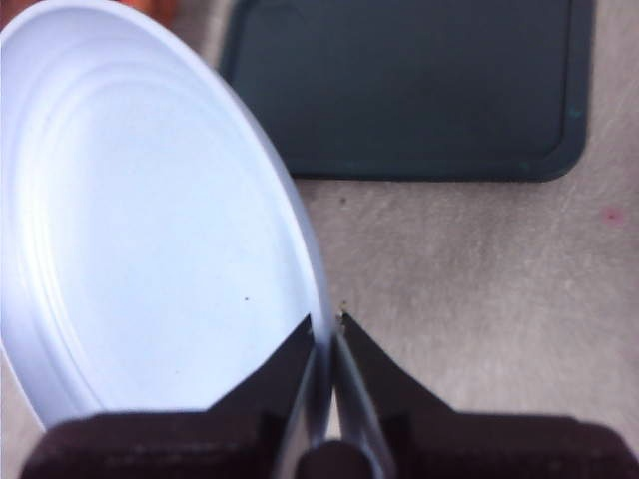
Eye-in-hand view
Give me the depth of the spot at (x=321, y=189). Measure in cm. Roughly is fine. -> 32 centimetres
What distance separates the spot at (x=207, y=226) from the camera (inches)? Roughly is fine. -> 6 inches
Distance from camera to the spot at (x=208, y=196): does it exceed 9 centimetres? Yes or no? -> yes
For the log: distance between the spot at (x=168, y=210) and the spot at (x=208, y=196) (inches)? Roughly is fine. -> 1 inch
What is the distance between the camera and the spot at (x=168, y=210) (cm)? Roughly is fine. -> 17 centimetres
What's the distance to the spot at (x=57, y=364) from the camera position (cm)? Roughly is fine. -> 22 centimetres
